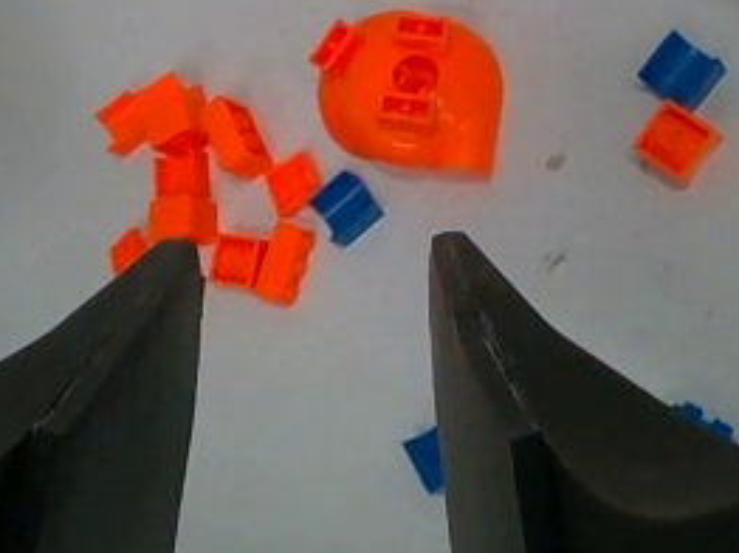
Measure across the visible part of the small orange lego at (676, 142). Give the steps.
True size ≈ 1.7 cm
Edge pixels: (649, 123), (704, 162)
Apparent size = √((704 - 649)² + (162 - 123)²) = 67 px
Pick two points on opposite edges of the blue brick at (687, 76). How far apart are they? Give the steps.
True size ≈ 1.7 cm
Edge pixels: (654, 54), (710, 91)
Apparent size = √((710 - 654)² + (91 - 54)²) = 67 px
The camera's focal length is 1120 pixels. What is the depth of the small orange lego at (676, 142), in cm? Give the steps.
Depth = focal length × true size / apparent size = 1120 × 1.7 / 67 = 28.4 cm
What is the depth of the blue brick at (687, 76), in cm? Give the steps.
Depth = focal length × true size / apparent size = 1120 × 1.7 / 67 = 28.4 cm
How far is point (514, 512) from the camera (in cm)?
7.2
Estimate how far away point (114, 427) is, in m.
0.097
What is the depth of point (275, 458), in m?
0.321
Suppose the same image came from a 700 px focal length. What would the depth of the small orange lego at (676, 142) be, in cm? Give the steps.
Depth = focal length × true size / apparent size = 700 × 1.7 / 67 = 17.8 cm
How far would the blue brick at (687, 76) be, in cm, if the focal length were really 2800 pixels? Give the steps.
Depth = focal length × true size / apparent size = 2800 × 1.7 / 67 = 71.0 cm
